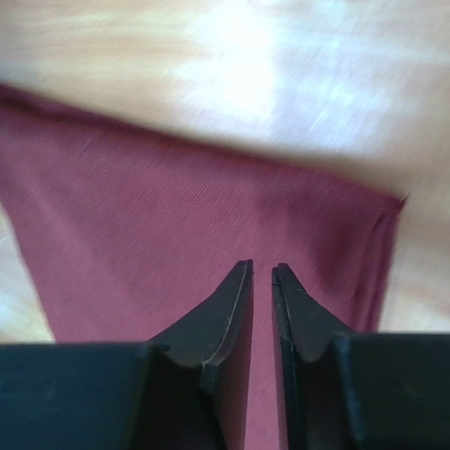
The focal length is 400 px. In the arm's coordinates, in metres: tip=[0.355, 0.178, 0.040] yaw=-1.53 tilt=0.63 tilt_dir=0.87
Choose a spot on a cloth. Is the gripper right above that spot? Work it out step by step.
Cloth: pixel (177, 206)
Spot straight below the gripper: (287, 242)
Error right in the picture ~ -0.058 m
Error up in the picture ~ 0.004 m
Picture right, in the arm's axes = (cos(yaw), sin(yaw)) = (cos(-1.53), sin(-1.53)) = (0.041, -0.999)
Picture up, in the arm's axes = (-sin(yaw), cos(yaw)) = (0.999, 0.041)
Move = error right * picture right + error up * picture up = -0.058 * (0.041, -0.999) + 0.004 * (0.999, 0.041) = (0.002, 0.058) m
Target = tip + move = (0.355, 0.178) + (0.002, 0.058) = (0.357, 0.236) m
Length of the move = sqrt(0.002**2 + 0.058**2) = 0.058 m
Lined up (within 0.02 m)? 0.058 >= 0.02, so no
